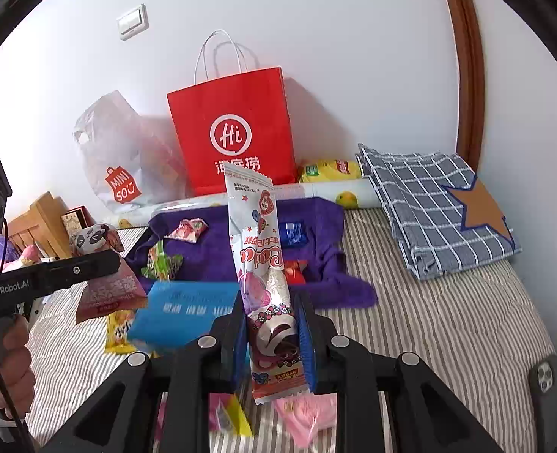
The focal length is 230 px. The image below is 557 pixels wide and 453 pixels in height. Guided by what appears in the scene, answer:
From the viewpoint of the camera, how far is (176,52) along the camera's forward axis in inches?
15.45

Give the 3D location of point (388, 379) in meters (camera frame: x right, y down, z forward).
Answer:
(0.037, 0.050, 0.058)

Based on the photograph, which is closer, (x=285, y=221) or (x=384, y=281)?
(x=384, y=281)

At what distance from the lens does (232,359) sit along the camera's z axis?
0.067 meters

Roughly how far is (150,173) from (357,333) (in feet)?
1.595

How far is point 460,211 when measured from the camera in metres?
0.327

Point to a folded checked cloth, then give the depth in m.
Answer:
(439, 205), 0.344 m

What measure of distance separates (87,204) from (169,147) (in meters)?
0.486

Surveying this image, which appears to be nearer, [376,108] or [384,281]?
[384,281]

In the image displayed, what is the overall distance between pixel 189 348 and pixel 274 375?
0.051 meters

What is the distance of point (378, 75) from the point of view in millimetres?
410

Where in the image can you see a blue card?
(185,311)

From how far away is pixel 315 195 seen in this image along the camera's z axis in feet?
1.365

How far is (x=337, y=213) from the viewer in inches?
15.16

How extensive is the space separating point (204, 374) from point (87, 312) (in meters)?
0.155

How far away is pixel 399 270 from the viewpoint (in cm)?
29.0

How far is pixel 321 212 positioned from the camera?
376 mm

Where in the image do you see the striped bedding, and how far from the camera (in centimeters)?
(427, 334), 20.2 centimeters

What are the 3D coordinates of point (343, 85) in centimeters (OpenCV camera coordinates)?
(14.6, -31.5, 43.7)

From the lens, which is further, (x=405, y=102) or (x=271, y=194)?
(x=405, y=102)
